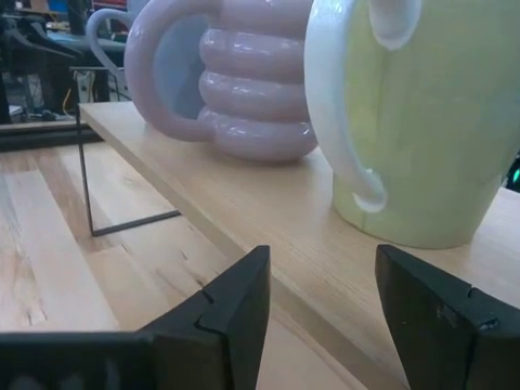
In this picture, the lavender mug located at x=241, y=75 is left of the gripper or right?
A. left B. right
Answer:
A
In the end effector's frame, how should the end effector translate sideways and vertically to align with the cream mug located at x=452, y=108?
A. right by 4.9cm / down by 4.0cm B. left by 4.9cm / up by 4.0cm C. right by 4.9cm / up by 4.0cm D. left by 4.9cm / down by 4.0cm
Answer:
C
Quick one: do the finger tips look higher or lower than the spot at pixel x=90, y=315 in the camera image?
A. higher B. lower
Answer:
A
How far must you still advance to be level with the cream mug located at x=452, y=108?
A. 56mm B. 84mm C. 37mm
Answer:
C
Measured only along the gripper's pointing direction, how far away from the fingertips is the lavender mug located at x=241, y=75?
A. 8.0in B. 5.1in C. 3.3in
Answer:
B
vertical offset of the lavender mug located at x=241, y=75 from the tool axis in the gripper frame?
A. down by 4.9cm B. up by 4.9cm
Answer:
B
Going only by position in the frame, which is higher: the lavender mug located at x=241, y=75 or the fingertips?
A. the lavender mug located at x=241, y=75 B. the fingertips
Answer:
A
